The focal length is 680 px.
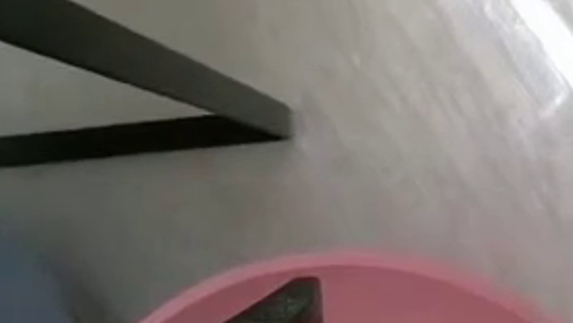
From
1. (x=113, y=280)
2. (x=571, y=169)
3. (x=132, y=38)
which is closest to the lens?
(x=132, y=38)

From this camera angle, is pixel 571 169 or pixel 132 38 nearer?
pixel 132 38

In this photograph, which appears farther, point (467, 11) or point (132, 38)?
point (467, 11)

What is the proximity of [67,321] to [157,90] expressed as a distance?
0.09m

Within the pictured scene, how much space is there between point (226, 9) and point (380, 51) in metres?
0.06

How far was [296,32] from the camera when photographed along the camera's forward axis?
233 mm

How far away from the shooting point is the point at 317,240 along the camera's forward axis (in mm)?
229

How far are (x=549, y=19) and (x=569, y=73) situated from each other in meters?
0.02

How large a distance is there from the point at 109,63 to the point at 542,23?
139 mm

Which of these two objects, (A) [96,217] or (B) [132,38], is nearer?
(B) [132,38]

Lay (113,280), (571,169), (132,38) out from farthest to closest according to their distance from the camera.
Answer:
(113,280)
(571,169)
(132,38)

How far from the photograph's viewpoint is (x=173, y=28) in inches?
9.72

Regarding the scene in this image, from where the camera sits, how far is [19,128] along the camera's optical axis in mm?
264

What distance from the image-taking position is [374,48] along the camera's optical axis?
8.85 inches

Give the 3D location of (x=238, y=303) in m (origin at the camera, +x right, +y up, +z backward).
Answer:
(-0.011, -0.033, -0.163)

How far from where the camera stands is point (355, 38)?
0.23m

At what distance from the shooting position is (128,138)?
0.25m

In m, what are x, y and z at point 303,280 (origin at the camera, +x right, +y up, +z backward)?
(0.003, -0.019, -0.106)

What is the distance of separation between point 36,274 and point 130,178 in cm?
5.4

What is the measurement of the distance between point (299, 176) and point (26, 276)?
0.280 feet

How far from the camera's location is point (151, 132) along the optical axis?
24.8 centimetres

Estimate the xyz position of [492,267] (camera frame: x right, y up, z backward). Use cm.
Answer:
(6.7, -3.4, -21.0)

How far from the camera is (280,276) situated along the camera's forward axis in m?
0.16
